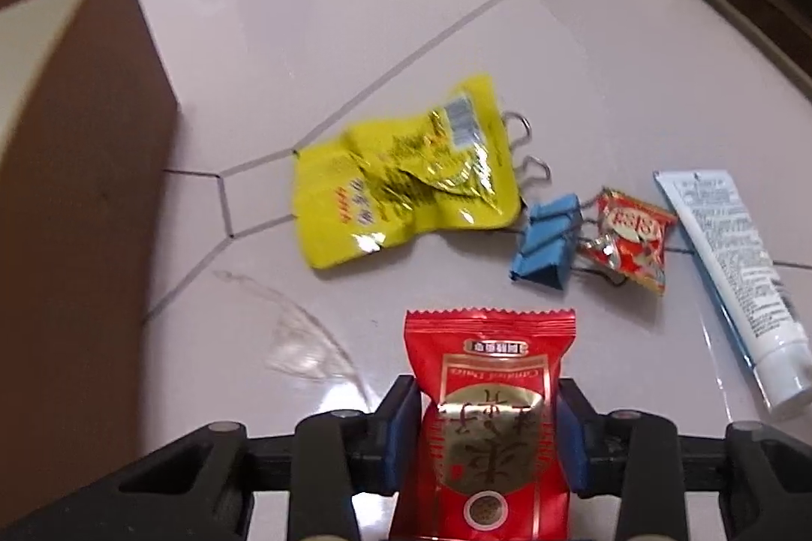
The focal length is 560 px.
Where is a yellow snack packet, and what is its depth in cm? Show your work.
Pixel: (392, 181)
Edges: (292, 196), (509, 146)
Span in pixels = sqrt((509 - 292)^2 + (196 - 146)^2) = 223 px
True span: about 10.5 cm
Depth = focal length * true span / span in pixels = 560 * 10.5 / 223 = 26.4 cm
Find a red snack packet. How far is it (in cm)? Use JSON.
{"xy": [488, 479], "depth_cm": 12.7}
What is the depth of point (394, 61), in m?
0.331
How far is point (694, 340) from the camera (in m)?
0.240
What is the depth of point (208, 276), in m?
0.240
